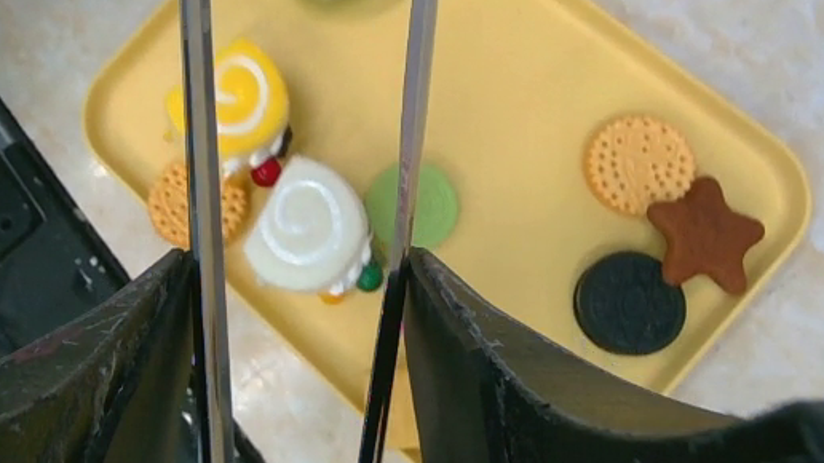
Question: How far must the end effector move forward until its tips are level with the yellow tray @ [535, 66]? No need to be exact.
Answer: 18 centimetres or so.

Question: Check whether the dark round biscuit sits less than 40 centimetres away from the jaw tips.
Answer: yes

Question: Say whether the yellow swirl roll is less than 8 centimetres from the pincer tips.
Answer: no

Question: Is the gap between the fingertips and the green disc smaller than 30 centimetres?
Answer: yes

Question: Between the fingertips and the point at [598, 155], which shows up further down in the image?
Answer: The fingertips are further down in the image.

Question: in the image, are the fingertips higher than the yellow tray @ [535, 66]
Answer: No.

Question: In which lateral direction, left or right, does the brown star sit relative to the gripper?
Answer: Going by the photo, right.

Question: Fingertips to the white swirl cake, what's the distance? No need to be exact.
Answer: About 16 centimetres straight-line.

